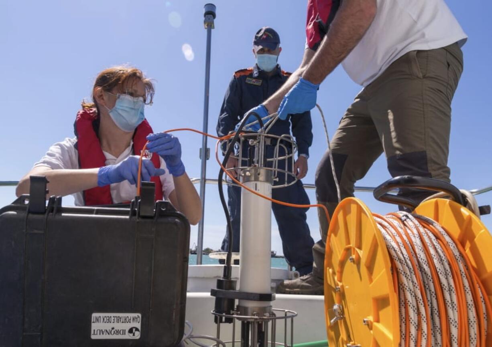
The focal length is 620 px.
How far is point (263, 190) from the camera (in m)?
1.875
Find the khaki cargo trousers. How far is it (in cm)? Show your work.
Pixel: (393, 130)
Edge pixels: (313, 271), (458, 47)
Size in the image = √((458 - 313)² + (271 - 47)²) = 267 px
True size ≈ 90.1 cm
Distance from the camera = focal length × true size / size in the image = 620 × 90.1 / 267 = 209.2 cm
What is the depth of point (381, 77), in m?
2.178
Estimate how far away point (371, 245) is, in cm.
153.9
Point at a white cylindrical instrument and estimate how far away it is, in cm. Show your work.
Pixel: (255, 237)
Edge pixels: (254, 307), (257, 169)
Size in the image = √((257 - 254)² + (307 - 169)²) = 138 px
True size ≈ 41.9 cm
Distance from the camera = focal length × true size / size in the image = 620 × 41.9 / 138 = 188.2 cm
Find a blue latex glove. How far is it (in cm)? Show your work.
Pixel: (127, 171)
Edge pixels: (97, 176), (164, 170)
Size in the image = √((164 - 97)² + (176 - 170)²) = 67 px
True size ≈ 23.4 cm
Distance from the camera = focal length × true size / size in the image = 620 × 23.4 / 67 = 216.5 cm
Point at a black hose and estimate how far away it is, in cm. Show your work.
Pixel: (220, 190)
Edge pixels: (224, 277), (247, 113)
Size in the image = √((247 - 224)² + (277 - 113)²) = 166 px
True size ≈ 51.8 cm
Distance from the camera = focal length × true size / size in the image = 620 × 51.8 / 166 = 193.5 cm
